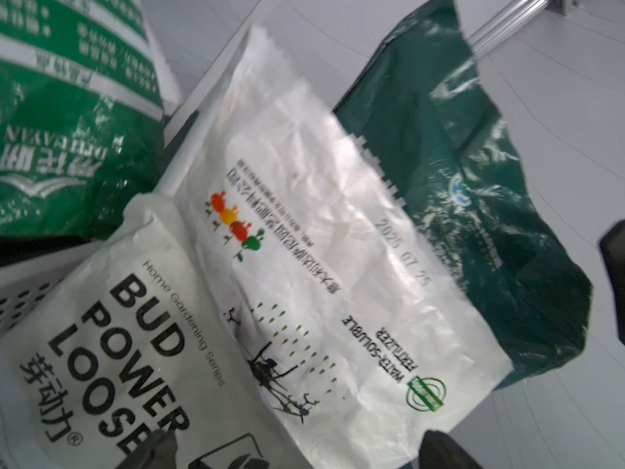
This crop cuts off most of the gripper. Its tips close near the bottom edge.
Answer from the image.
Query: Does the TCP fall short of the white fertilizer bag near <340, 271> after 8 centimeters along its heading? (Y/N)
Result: N
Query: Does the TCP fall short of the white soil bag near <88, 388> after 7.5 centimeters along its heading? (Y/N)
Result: N
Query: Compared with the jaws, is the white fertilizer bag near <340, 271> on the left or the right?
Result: Confirmed: right.
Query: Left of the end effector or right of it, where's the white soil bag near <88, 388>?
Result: My answer: left.
